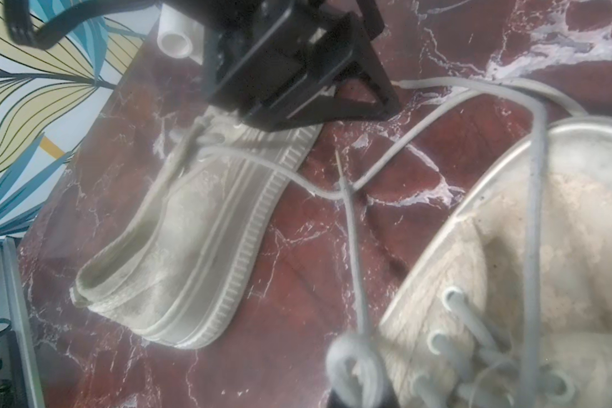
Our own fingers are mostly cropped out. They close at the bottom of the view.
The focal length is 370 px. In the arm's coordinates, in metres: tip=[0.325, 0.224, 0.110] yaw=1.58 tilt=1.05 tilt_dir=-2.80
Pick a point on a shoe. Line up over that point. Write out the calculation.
Shoe: pixel (165, 280)
Going straight down, the gripper lands at: (416, 397)
Offset right in the image ≈ -0.164 m
Offset up in the image ≈ 0.058 m
Image right, in the arm's axes = (cos(yaw), sin(yaw)) = (cos(1.58), sin(1.58)) = (-0.009, 1.000)
Image up, in the arm's axes = (-sin(yaw), cos(yaw)) = (-1.000, -0.009)
Move = offset right × image right + offset up × image up = -0.164 × (-0.009, 1.000) + 0.058 × (-1.000, -0.009) = (-0.057, -0.165) m
Goal = tip + move = (0.325, 0.224) + (-0.057, -0.165) = (0.268, 0.059) m
Length of the move = √((-0.057)² + (-0.165)²) = 0.175 m
Lined up already (within 0.02 m)? 0.175 ≥ 0.02, so no
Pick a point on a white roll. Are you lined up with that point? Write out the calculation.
White roll: pixel (180, 32)
Going straight down, the gripper lands at: (416, 397)
Offset right in the image ≈ -0.246 m
Offset up in the image ≈ 0.309 m
Image right, in the arm's axes = (cos(yaw), sin(yaw)) = (cos(1.58), sin(1.58)) = (-0.009, 1.000)
Image up, in the arm's axes = (-sin(yaw), cos(yaw)) = (-1.000, -0.009)
Move = offset right × image right + offset up × image up = -0.246 × (-0.009, 1.000) + 0.309 × (-1.000, -0.009) = (-0.307, -0.249) m
Goal = tip + move = (0.325, 0.224) + (-0.307, -0.249) = (0.018, -0.025) m
Length of the move = √((-0.307)² + (-0.249)²) = 0.395 m
Lined up (within 0.02 m)? 0.395 ≥ 0.02, so no
